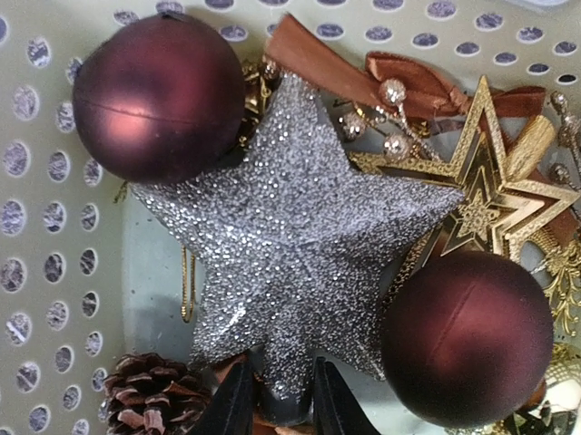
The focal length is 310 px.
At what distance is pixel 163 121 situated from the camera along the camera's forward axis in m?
0.064

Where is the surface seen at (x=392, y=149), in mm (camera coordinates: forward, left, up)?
(86, -32, 20)

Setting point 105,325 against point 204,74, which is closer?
point 204,74

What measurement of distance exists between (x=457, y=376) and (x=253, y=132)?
88 millimetres

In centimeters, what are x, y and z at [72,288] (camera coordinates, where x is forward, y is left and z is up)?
(8.0, 6.5, -2.2)

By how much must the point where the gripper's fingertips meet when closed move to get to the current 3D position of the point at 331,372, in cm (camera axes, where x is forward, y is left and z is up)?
(-1.4, -1.4, 0.9)

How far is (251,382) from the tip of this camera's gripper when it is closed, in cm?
1.8

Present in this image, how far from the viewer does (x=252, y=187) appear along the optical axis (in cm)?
8.2

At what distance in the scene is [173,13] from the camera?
68mm

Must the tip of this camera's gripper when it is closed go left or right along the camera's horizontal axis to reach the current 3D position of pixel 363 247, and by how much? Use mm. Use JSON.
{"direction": "right", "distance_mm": 21}

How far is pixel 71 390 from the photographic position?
7.4cm

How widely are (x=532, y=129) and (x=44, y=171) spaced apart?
153 mm

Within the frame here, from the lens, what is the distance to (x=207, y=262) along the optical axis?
86 millimetres

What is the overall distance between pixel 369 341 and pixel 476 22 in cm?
9.7

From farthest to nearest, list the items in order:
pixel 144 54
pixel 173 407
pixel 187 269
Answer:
pixel 187 269 > pixel 173 407 > pixel 144 54

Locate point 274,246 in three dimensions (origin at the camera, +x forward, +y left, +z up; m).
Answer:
(0.080, 0.002, -0.007)

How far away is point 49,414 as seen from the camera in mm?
62

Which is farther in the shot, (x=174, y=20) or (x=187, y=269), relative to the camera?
(x=187, y=269)

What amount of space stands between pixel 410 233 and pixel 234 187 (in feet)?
0.164

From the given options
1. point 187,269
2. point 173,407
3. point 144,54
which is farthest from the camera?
point 187,269

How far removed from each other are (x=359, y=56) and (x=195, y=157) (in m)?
0.062

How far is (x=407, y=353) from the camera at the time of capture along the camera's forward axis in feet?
0.216

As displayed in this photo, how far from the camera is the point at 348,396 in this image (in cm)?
6.7

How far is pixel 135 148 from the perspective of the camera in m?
0.065

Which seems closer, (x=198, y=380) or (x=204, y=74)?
(x=204, y=74)

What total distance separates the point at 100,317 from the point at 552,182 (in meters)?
0.171
